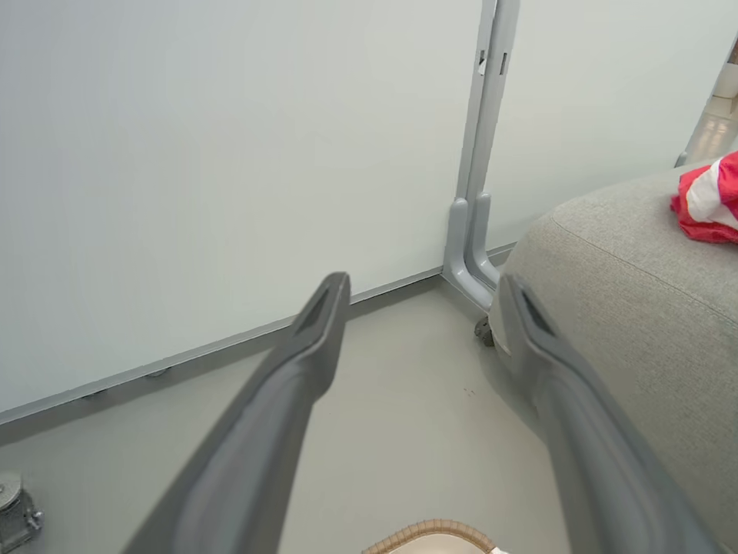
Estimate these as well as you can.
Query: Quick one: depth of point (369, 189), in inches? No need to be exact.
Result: about 25 inches
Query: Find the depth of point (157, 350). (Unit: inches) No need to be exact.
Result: about 24 inches
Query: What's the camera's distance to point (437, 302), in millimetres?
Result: about 835 millimetres
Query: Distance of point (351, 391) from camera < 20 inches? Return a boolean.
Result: false
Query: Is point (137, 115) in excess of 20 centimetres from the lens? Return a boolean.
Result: true
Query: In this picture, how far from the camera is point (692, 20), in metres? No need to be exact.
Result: about 0.79 metres
